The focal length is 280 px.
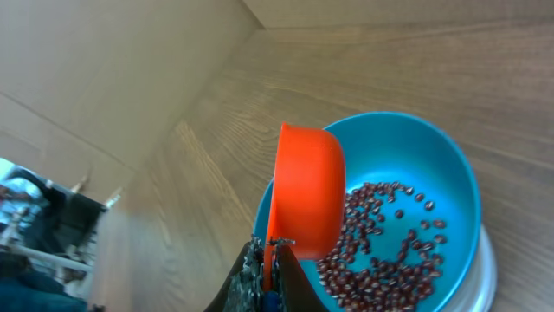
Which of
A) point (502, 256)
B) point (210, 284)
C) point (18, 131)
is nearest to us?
point (502, 256)

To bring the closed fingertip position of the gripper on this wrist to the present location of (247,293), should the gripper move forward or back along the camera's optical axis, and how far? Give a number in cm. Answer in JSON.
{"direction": "back", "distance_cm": 3.3}

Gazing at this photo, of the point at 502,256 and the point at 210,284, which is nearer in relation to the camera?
the point at 502,256

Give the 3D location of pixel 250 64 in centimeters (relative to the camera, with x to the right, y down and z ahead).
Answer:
(-6.5, -24.5, 76.3)

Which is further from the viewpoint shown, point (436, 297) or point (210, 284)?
point (210, 284)

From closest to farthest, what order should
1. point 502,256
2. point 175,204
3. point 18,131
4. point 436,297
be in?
point 436,297
point 502,256
point 175,204
point 18,131

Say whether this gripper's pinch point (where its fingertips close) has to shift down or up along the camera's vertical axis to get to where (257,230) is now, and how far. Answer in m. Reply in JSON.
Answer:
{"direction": "down", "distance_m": 0.030}

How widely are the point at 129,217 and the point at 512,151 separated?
2.599 ft

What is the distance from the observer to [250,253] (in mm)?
82

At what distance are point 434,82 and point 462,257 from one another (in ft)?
0.756

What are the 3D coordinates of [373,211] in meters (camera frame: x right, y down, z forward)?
(0.086, 0.050, 0.245)

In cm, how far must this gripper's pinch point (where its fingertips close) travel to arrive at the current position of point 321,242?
3.1

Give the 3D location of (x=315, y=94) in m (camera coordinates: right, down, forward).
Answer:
(0.070, -0.103, 0.483)

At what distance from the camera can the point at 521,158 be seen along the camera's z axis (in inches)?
9.17

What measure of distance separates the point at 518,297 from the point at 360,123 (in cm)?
16.2

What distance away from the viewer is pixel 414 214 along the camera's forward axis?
222mm

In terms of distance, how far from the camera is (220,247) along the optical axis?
42.5 centimetres

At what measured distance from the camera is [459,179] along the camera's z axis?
0.179m

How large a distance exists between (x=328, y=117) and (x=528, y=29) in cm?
24.0

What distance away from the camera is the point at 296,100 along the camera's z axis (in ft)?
1.685

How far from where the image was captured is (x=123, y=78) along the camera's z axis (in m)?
0.800

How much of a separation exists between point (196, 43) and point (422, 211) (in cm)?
80.8

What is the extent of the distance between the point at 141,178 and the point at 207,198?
420mm

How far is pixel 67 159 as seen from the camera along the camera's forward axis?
2.728ft

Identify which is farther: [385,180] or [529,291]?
[385,180]

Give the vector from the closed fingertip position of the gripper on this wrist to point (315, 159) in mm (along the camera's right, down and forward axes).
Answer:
(17, -33, 24)

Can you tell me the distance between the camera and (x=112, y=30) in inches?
29.22
